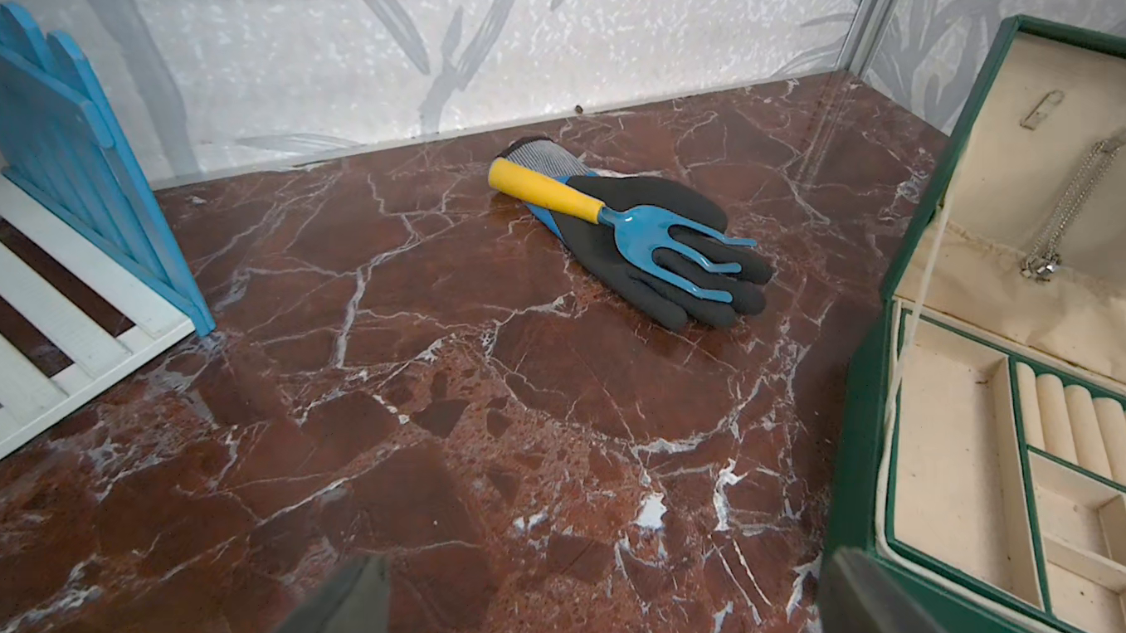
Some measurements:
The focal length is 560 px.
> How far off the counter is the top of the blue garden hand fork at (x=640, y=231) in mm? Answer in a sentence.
Measured up from the counter, the highest point of the blue garden hand fork at (x=640, y=231) is at 27 mm.
